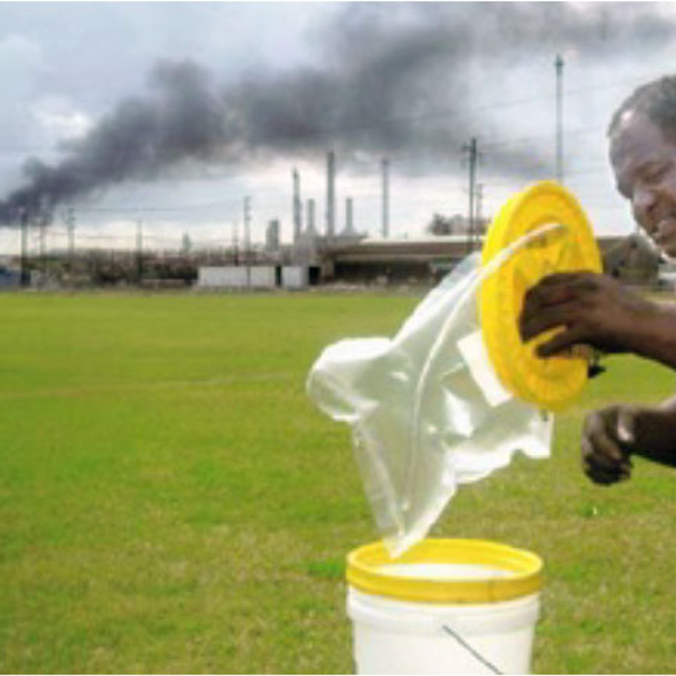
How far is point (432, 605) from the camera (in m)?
2.715
